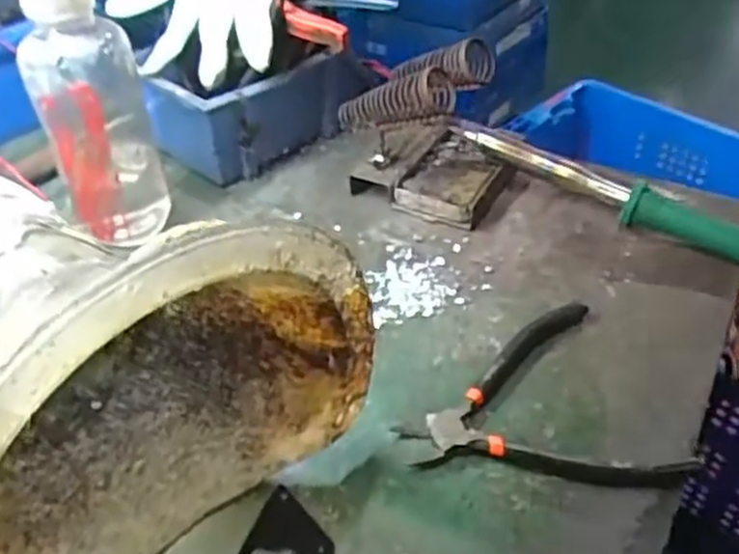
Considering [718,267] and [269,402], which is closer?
[269,402]

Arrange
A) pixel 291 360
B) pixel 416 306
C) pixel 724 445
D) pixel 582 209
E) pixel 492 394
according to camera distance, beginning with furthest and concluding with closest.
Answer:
pixel 724 445 → pixel 582 209 → pixel 416 306 → pixel 492 394 → pixel 291 360

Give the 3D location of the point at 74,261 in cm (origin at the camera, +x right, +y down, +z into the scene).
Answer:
(-13.2, -0.7, 33.7)

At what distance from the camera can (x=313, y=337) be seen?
0.35m

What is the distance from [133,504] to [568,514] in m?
0.21

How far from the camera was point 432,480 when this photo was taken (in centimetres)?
38.8

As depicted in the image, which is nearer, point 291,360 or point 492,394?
point 291,360

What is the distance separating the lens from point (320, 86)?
24.48 inches

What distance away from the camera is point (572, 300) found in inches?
18.90

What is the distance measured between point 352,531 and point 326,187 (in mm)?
300

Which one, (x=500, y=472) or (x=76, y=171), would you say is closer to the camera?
(x=500, y=472)

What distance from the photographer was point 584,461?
384mm

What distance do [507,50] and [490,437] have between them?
1.50 m

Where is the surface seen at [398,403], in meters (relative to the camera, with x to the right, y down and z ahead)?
(0.017, 0.072, 0.428)

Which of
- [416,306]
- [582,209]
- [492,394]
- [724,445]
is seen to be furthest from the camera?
[724,445]

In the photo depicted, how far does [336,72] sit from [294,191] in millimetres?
105

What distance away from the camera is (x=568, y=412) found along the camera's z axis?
420 mm

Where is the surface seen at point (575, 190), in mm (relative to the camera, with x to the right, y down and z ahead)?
(151, -63, 553)

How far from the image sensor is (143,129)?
560mm

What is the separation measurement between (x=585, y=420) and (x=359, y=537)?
0.14 metres

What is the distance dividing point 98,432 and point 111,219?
0.20 metres

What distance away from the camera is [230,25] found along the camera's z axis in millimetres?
573

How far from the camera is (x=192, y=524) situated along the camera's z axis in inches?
14.88
